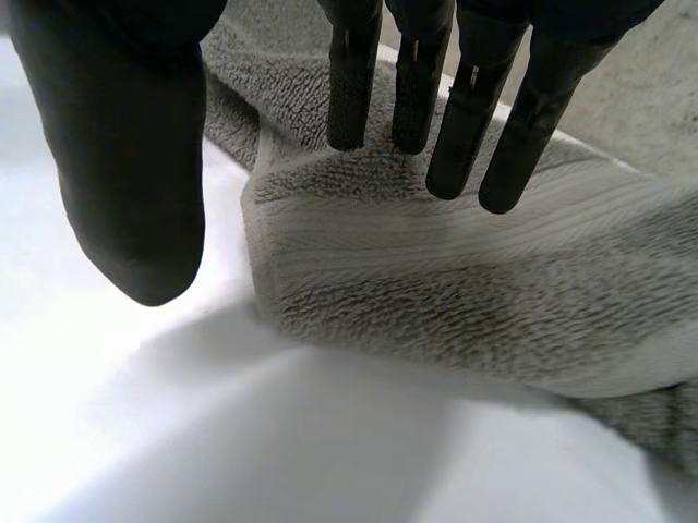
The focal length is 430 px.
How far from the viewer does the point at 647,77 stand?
0.527 meters

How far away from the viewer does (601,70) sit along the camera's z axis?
55.5 centimetres

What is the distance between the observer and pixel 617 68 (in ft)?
1.783

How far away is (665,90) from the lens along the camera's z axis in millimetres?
520

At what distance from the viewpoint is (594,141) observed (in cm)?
58.1

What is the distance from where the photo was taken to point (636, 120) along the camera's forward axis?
1.793 ft

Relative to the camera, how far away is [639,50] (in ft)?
1.721

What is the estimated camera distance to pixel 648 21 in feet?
1.680

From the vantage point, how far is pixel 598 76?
55.9cm
